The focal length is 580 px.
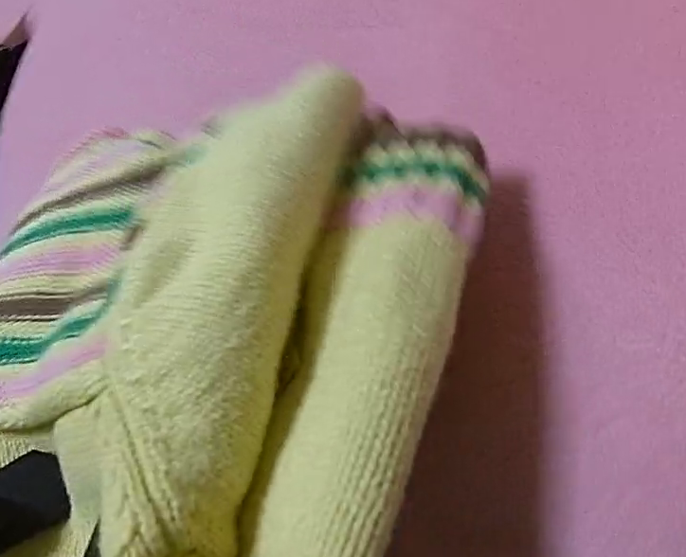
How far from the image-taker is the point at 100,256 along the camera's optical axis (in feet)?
0.474

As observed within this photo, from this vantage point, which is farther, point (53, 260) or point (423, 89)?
point (423, 89)

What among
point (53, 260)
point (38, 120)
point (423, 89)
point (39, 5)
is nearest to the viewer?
point (53, 260)

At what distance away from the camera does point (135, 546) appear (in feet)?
0.266

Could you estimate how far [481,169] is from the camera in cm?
12.9

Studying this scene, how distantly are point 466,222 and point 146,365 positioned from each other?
0.072 m

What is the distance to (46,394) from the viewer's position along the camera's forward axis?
0.117m

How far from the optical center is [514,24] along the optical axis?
0.530 ft

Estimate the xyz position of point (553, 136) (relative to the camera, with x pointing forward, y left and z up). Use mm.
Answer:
(143, -56, 38)

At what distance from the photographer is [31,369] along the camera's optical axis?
0.125 m

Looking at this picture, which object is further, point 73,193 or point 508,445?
point 73,193

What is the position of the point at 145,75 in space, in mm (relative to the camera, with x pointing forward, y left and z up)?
(292, 102, 115)

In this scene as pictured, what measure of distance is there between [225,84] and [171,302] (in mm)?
162

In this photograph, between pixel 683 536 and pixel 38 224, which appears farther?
pixel 38 224

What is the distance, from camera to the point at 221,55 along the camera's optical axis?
0.252 metres

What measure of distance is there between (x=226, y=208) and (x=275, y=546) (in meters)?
0.068

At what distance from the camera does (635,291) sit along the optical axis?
0.390 feet

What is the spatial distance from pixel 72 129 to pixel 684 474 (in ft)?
1.181

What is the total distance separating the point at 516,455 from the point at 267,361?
6.2 cm

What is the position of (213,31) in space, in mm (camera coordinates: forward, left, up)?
(264, 57, 124)

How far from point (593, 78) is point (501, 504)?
0.111m

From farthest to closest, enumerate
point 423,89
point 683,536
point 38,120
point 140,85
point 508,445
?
point 38,120
point 140,85
point 423,89
point 508,445
point 683,536

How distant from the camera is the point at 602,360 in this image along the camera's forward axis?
119mm
